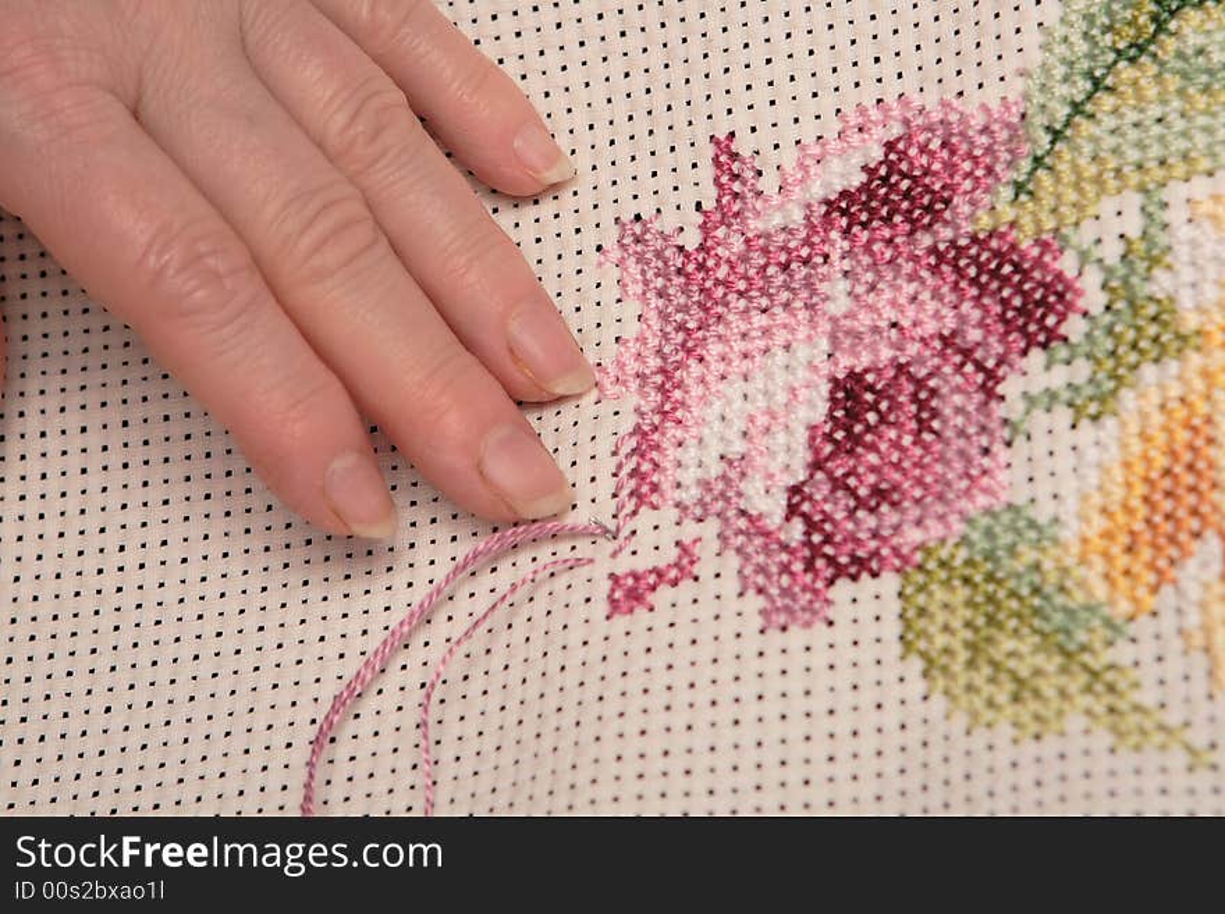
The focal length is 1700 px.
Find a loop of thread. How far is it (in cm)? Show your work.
Position in the image: (418, 615)
Endpoints: (301, 807), (554, 520)
Size in pixels = sqrt((554 - 301)^2 + (807 - 520)^2) = 383 px
Physical size: about 5.7 cm
Distance = focal length * physical size / size in pixels = 1700 * 5.7 / 383 = 25.3 cm
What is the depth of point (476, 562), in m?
0.257
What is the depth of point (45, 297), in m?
0.280
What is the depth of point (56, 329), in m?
0.279
